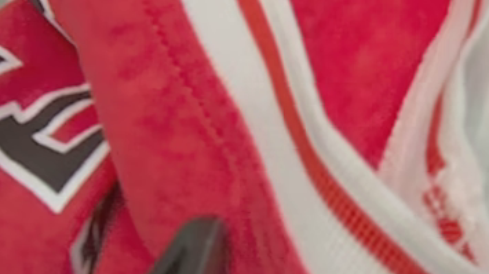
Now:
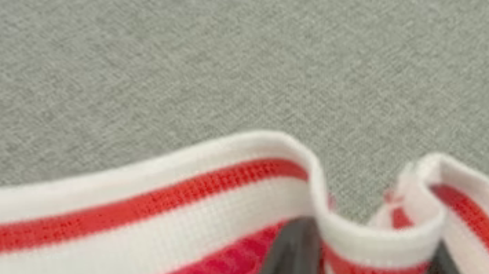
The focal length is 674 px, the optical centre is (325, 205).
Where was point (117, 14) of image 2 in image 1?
out of view
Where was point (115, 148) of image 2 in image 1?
out of view
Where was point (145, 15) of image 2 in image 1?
out of view
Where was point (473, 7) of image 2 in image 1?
out of view
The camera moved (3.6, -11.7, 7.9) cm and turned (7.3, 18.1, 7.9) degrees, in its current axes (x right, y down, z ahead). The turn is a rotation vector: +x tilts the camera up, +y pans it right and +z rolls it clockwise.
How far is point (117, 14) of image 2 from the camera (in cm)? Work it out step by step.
In image 1: out of view, so can't triangulate
Depth ~ 23.0 cm
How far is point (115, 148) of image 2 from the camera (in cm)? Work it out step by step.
In image 1: out of view, so can't triangulate
Depth ~ 19.1 cm
